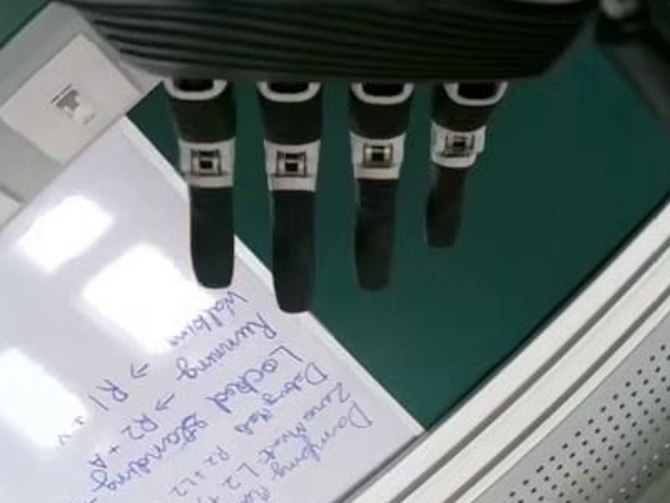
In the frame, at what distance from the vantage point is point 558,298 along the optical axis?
2.531 feet

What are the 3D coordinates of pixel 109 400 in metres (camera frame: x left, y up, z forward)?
(0.227, -0.152, 0.635)

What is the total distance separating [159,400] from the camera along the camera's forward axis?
0.648 metres

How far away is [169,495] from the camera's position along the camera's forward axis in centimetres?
68.4

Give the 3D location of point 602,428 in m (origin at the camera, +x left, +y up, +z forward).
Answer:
(-0.377, -0.256, 0.874)

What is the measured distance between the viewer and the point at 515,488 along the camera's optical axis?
846 millimetres

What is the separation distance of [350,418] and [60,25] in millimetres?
491

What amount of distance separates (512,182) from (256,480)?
0.433m

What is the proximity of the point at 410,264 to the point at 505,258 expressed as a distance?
0.119 metres

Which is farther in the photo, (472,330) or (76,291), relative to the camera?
(472,330)

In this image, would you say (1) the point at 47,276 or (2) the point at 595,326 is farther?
(2) the point at 595,326

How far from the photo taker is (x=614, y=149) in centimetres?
74.3

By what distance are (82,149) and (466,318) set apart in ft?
1.469

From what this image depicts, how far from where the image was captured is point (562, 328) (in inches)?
30.49

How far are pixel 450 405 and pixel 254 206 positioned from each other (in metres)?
0.336

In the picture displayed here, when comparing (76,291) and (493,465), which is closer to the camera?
(76,291)

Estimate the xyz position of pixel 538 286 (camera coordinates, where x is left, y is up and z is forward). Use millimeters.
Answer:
(-240, -43, 758)

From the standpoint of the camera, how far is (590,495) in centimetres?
90.7

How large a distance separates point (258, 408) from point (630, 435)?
574 millimetres

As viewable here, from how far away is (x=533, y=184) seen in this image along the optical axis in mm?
720

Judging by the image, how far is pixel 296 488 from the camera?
71.7 cm
